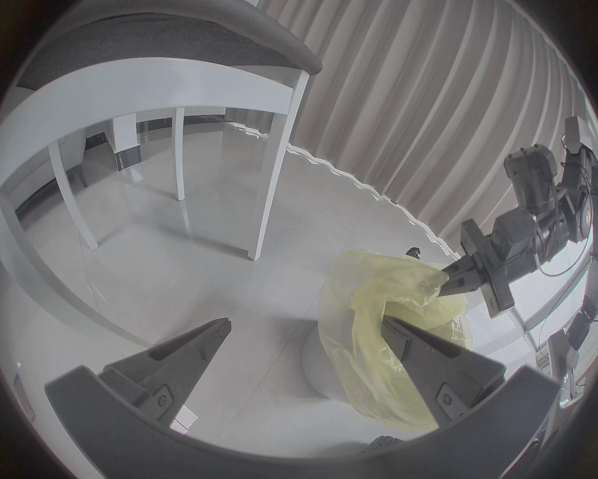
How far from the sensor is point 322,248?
1.849 ft

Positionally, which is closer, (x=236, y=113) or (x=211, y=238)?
(x=211, y=238)

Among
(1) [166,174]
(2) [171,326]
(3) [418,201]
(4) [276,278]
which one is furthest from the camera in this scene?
(3) [418,201]

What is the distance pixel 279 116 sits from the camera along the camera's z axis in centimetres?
20.8

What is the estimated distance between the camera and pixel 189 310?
0.950 ft

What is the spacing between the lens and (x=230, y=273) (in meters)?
0.386

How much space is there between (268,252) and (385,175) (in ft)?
3.702

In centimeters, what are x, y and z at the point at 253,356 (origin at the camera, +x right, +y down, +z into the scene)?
(-9.4, 23.1, 27.5)

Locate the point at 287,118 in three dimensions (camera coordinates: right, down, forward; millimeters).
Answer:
(-19, -184, 206)

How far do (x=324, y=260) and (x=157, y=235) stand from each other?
0.521 m

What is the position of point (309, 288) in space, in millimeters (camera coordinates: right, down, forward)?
(25, 130, 432)

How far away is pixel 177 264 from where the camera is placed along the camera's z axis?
0.346 m

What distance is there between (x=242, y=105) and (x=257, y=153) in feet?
3.412

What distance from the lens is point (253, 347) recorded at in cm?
28.7

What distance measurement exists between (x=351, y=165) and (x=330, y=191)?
0.493 metres

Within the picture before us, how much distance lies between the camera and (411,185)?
1.069 meters

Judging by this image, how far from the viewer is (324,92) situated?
1.007 metres

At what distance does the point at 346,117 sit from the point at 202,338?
1.465 meters

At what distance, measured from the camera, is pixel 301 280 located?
17.42 inches

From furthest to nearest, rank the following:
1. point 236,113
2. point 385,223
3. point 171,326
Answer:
point 236,113, point 385,223, point 171,326

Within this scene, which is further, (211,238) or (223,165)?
(223,165)

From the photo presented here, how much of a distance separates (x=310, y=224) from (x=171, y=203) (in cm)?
52.7
